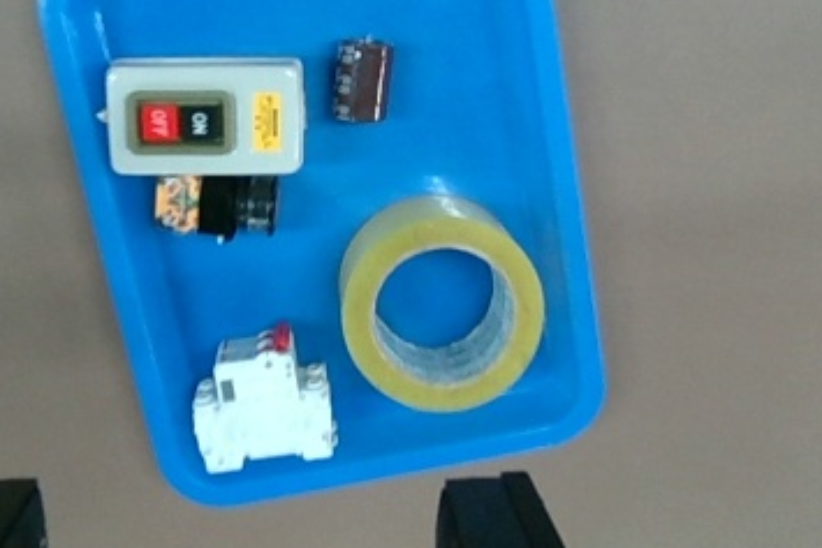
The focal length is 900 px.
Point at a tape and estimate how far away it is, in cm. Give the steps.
Pixel: (464, 373)
Opposite edges: (341, 302), (542, 302)
Size in pixels = 542 - 341 = 201 px
Actual size ≈ 10.7 cm
Distance from the camera = focal length · actual size / size in pixels = 900 · 10.7 / 201 = 47.9 cm
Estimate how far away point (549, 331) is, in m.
0.53
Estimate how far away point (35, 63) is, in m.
0.50
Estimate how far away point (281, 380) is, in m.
0.50
